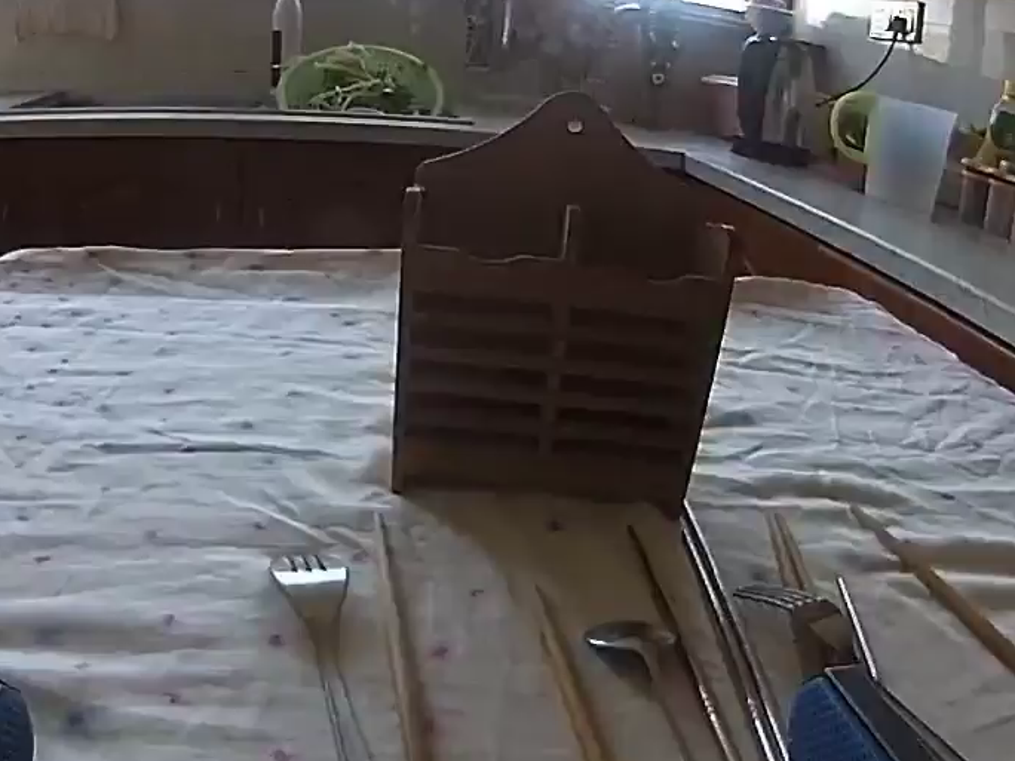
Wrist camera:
width of the wooden holder at (567, 279): 6 inches.
distant one of the wooden holder at (567, 279), the fork at (312, 588): The wooden holder.
spatial distance the wooden holder at (567, 279) to the fork at (312, 588): 7 inches.
